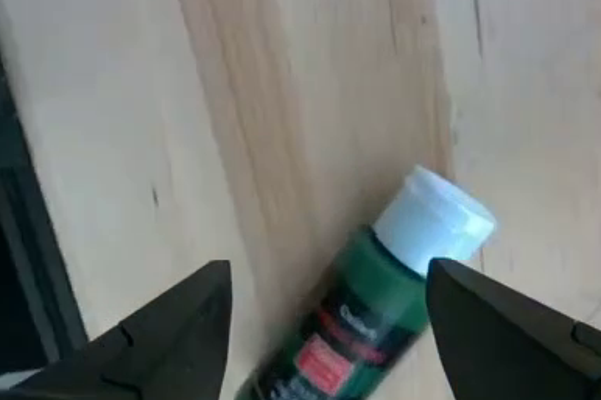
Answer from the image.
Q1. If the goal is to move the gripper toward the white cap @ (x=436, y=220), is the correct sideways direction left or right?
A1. Right.

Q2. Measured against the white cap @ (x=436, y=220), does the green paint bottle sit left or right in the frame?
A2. Left.

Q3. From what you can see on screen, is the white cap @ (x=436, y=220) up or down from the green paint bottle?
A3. Up.

